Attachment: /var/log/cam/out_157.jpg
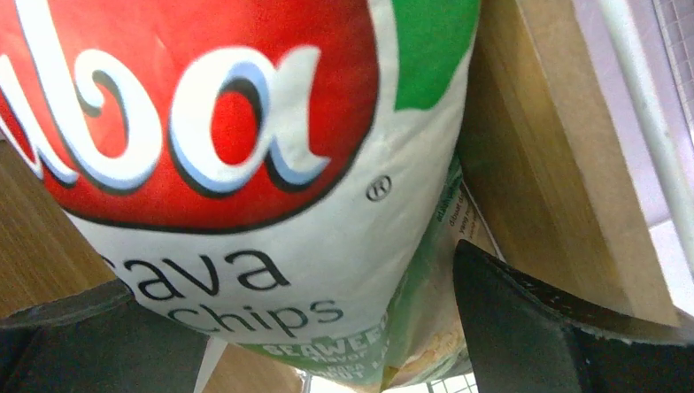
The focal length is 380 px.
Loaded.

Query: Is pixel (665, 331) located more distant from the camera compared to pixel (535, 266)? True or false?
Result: False.
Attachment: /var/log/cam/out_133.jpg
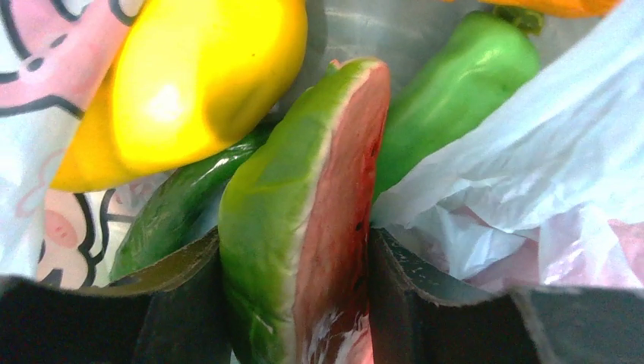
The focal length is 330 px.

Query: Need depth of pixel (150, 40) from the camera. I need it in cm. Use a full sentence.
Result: Measured from the camera, pixel (150, 40) is 9.3 cm away.
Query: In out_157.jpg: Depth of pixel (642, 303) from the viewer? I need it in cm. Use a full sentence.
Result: Pixel (642, 303) lies at roughly 7.7 cm from the camera.
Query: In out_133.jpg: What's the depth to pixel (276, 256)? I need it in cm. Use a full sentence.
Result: Pixel (276, 256) appears at a camera distance of 7.8 cm.
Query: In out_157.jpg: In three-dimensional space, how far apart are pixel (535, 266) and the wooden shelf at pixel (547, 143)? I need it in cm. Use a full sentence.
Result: Taking depth into account, pixel (535, 266) and the wooden shelf at pixel (547, 143) are 5.9 cm apart.
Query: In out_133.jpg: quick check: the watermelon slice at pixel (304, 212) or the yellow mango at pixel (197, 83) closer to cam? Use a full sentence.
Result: Weighing the watermelon slice at pixel (304, 212) against the yellow mango at pixel (197, 83) for camera distance, the nearer is the watermelon slice.
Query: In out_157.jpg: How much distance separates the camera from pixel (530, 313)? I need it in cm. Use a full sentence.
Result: The distance from the camera to pixel (530, 313) is 8.1 cm.
